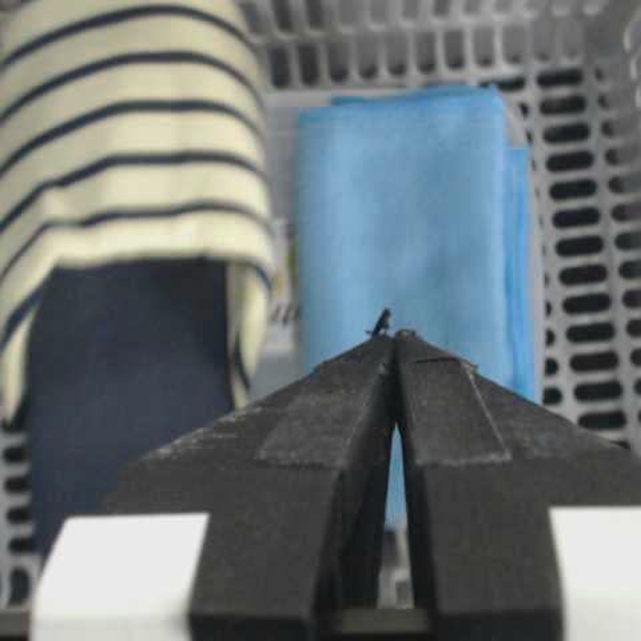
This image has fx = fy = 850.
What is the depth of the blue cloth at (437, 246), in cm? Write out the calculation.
True size ~ 8.8 cm
Endpoints: (295, 253), (527, 242)
Apparent size = sqrt((527 - 295)**2 + (253 - 242)**2) = 232 px
Depth = focal length * true size / apparent size = 850 * 8.8 / 232 = 32.2 cm
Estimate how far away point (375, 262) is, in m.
0.312
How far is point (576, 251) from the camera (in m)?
0.437
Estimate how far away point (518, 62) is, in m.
0.414
